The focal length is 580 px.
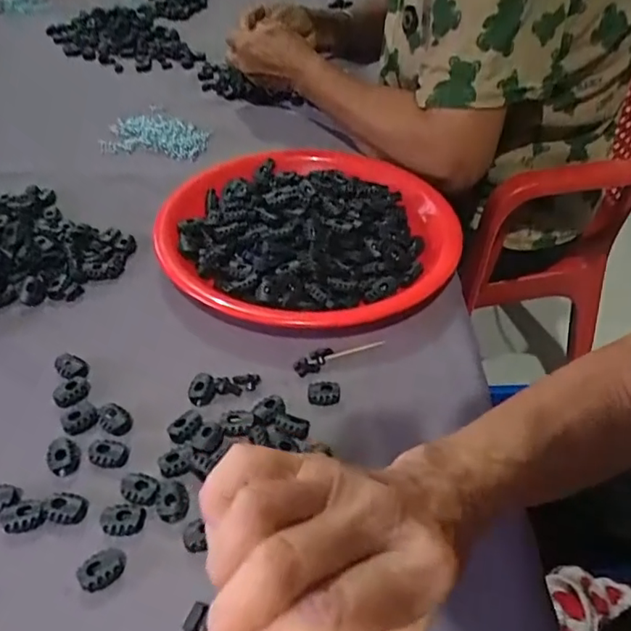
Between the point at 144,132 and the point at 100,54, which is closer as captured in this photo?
the point at 144,132

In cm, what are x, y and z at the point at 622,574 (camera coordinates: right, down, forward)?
(28.6, 24.0, 53.8)

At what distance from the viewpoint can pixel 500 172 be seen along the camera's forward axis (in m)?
0.660

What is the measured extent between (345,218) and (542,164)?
30.0cm

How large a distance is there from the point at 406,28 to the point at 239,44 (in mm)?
189

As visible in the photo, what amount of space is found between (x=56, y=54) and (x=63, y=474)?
0.722m

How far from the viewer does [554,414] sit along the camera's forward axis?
1.020 feet

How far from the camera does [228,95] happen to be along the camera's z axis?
745mm

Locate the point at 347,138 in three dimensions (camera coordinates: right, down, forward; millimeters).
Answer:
(35, -199, 650)

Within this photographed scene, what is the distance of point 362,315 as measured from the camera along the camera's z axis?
1.374ft

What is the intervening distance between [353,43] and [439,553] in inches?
29.59

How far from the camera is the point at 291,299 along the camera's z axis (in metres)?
0.437

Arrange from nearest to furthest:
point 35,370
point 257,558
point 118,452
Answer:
point 257,558 < point 118,452 < point 35,370

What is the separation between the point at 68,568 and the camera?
0.988 ft

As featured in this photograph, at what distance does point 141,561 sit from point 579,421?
24.1 cm

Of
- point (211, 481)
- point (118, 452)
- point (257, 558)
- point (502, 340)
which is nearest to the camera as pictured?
point (257, 558)

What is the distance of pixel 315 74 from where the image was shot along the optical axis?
0.634 m

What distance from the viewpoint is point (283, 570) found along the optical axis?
7.31 inches

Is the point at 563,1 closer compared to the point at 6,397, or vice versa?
the point at 6,397

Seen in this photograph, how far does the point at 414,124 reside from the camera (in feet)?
1.892

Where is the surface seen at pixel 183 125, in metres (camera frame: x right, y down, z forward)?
(-0.152, -0.218, 0.665)

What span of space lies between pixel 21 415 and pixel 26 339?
7.3 cm
